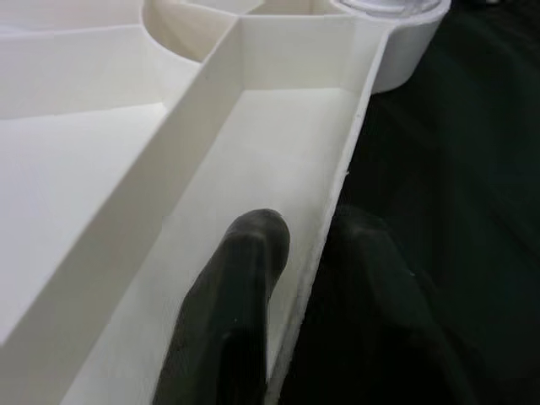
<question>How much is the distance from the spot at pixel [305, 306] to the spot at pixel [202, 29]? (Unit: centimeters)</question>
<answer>15.2 centimeters.</answer>
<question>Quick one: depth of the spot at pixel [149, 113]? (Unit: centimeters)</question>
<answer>18.3 centimeters.</answer>
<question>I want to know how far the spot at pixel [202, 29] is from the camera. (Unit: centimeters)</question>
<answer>17.2 centimeters.</answer>
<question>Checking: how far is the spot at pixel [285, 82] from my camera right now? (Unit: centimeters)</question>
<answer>17.9 centimeters.</answer>
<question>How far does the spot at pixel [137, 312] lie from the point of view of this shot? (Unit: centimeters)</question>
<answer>11.3 centimeters.</answer>
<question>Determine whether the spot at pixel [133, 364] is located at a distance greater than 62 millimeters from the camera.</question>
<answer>Yes.</answer>
